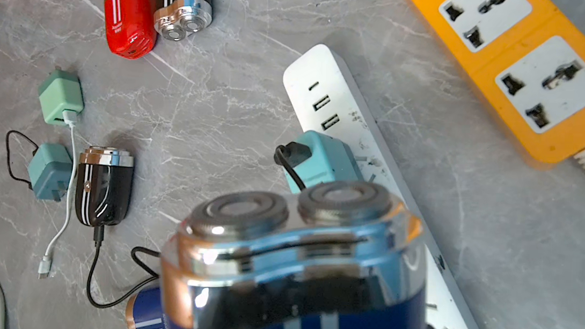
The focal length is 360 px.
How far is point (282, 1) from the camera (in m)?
0.30
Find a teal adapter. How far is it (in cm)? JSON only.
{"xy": [59, 90], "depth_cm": 39.8}
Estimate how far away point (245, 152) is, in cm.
29.4
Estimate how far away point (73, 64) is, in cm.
43.8
